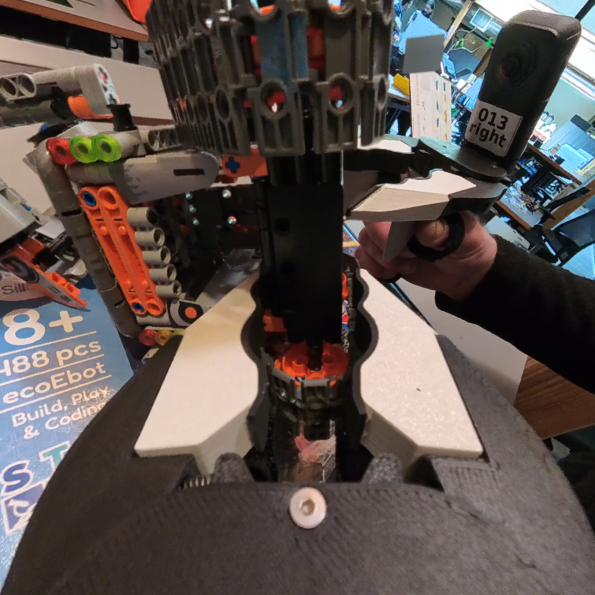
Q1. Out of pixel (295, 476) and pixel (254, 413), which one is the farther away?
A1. pixel (295, 476)

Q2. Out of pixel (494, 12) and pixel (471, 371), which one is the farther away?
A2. pixel (494, 12)

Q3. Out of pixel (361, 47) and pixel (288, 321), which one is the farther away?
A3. pixel (288, 321)

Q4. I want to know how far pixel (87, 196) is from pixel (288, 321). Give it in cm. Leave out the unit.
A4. 8.9

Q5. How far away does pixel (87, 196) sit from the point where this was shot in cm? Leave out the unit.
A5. 11.5

